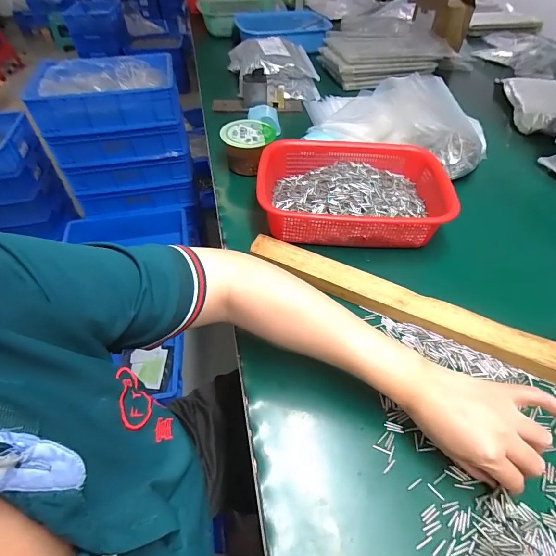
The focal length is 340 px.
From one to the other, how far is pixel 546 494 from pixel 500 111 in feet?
2.902

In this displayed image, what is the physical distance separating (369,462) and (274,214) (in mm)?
315

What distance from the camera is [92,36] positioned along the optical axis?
7.311 feet

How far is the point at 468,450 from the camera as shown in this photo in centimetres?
28.1

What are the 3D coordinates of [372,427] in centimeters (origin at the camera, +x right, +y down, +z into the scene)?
(9.7, 15.4, 35.3)

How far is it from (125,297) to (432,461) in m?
0.319

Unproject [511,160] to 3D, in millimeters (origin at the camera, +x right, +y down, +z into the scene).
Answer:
(481, -241, 709)

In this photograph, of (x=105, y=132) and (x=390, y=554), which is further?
(x=105, y=132)

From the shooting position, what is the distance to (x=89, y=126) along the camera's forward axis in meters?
1.009

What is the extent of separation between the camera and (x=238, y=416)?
2.097 feet

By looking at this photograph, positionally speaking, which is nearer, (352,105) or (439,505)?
(439,505)

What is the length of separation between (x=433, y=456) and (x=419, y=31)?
113.8cm

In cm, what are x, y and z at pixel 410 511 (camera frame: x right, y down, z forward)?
(11.8, 20.8, 30.7)

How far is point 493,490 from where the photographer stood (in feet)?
1.025

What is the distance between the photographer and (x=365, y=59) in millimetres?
901

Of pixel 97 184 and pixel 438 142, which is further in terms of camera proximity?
pixel 97 184

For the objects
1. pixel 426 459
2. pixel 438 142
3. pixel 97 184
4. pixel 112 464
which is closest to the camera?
pixel 112 464

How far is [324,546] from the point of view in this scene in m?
0.292

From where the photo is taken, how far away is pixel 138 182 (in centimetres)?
117.9

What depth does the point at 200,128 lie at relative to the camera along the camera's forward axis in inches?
83.23

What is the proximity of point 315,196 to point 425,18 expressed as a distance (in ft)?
2.869

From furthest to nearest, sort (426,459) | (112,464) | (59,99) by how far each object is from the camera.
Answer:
(59,99) → (426,459) → (112,464)

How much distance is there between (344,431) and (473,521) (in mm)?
128
